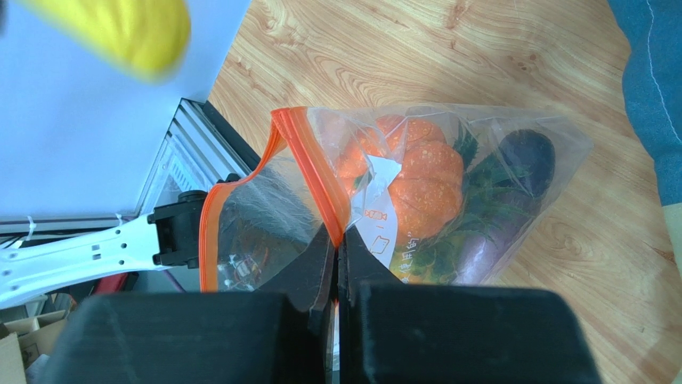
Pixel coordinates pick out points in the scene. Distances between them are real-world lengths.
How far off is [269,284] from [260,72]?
491 mm

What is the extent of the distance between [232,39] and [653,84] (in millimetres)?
579

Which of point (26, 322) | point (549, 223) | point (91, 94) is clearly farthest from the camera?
point (26, 322)

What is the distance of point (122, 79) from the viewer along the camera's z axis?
552 millimetres

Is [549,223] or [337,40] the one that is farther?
[337,40]

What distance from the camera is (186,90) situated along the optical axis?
24.95 inches

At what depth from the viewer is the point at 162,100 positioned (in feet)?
2.02

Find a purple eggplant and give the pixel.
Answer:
(524,160)

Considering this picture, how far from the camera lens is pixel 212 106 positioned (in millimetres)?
612

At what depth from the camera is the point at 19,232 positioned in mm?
576

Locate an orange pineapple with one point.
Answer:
(420, 180)

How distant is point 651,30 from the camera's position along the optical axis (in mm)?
210

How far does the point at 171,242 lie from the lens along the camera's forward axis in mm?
376

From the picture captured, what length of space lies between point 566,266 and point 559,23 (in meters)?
0.21

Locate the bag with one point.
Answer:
(480, 136)

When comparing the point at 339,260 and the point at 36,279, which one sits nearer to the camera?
the point at 339,260

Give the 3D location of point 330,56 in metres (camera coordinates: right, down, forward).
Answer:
(-0.008, -0.173, 0.443)

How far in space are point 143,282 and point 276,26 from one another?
56.8 centimetres

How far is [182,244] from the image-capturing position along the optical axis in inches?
14.69

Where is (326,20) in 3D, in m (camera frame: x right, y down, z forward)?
(-0.013, -0.222, 0.447)
